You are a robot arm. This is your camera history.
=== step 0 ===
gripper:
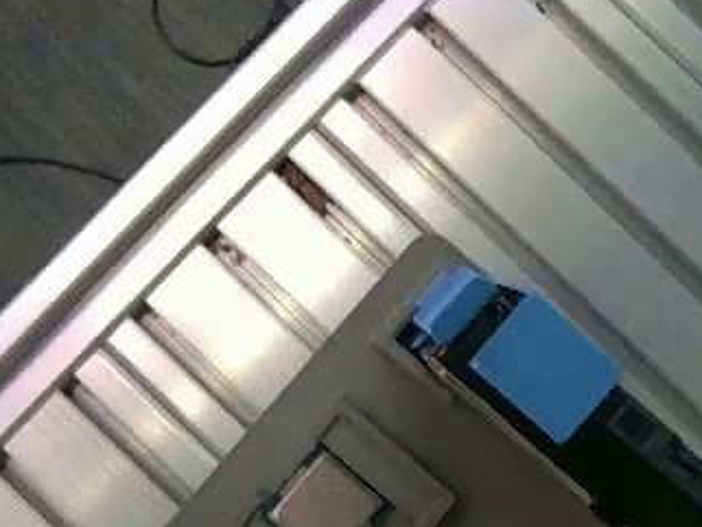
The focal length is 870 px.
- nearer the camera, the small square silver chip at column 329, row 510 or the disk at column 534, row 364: The disk
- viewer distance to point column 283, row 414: 13.0 inches
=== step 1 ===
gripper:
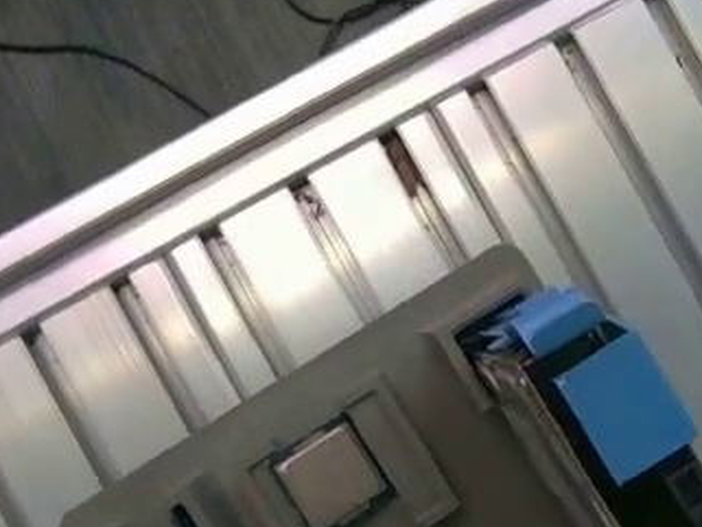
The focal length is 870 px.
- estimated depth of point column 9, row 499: 13.5 inches
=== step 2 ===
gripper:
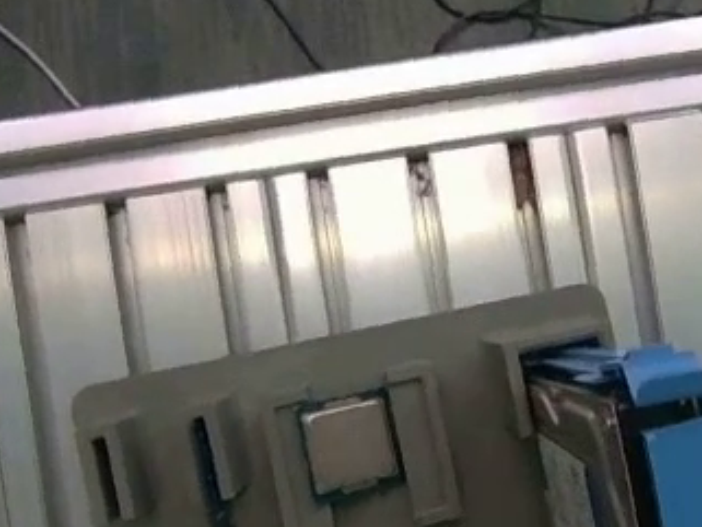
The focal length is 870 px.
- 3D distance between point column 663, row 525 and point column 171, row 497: 8.1 inches
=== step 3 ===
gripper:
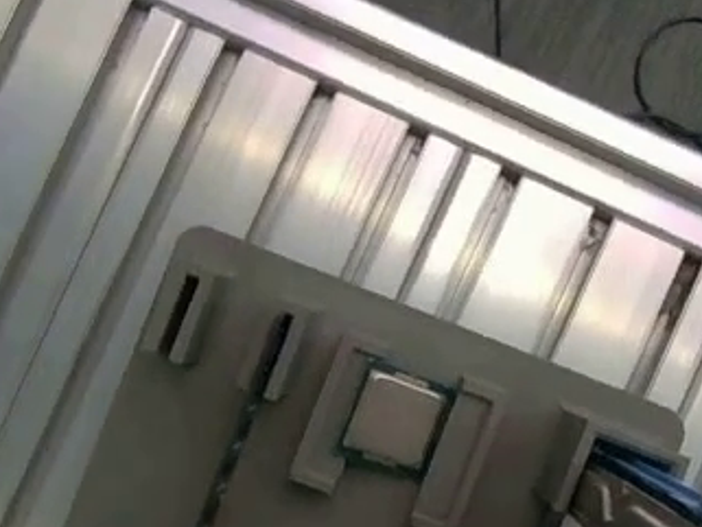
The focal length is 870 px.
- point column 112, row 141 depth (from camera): 13.8 inches
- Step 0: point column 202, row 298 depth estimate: 13.6 inches
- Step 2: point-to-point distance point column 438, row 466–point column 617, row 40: 7.2 inches
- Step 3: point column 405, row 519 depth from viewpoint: 12.7 inches
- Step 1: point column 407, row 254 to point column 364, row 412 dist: 2.5 inches
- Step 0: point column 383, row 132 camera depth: 13.9 inches
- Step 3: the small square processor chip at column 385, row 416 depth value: 12.5 inches
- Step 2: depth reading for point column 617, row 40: 13.5 inches
